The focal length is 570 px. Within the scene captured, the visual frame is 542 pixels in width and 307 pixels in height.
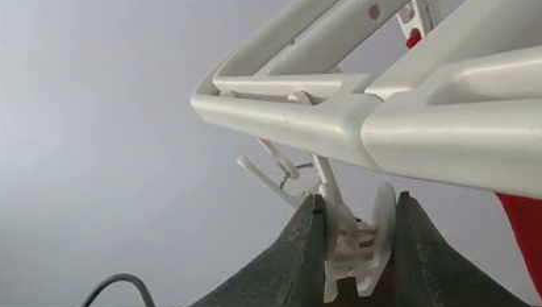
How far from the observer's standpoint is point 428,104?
0.112 meters

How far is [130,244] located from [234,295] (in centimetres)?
69.2

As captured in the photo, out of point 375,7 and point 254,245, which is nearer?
point 375,7

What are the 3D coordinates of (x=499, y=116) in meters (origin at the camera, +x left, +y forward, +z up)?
(-0.037, 0.088, 0.006)

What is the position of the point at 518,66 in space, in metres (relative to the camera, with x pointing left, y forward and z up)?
(-0.047, 0.101, 0.016)

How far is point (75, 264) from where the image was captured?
771 mm

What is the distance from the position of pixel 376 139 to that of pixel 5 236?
2.471 feet

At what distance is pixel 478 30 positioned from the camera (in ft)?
0.419

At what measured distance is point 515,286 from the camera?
26.60 inches

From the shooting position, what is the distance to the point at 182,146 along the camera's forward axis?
0.705m

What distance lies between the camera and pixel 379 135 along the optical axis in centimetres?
11.5

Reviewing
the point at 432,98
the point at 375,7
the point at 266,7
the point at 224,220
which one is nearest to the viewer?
the point at 432,98

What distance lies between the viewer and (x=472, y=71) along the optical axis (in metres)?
0.111

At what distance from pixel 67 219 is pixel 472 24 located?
70.1 cm

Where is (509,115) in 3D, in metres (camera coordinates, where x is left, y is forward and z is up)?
(-0.038, 0.086, 0.006)

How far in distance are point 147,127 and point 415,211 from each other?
608mm

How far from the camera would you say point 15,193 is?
75.7 cm

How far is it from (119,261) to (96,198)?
0.086 metres

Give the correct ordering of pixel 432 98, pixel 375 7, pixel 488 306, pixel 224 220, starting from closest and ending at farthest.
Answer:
1. pixel 488 306
2. pixel 432 98
3. pixel 375 7
4. pixel 224 220

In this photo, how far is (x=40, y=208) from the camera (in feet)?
2.486

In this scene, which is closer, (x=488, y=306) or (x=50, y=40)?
(x=488, y=306)

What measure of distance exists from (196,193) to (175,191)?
1.00 inches

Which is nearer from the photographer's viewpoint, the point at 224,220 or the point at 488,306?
the point at 488,306
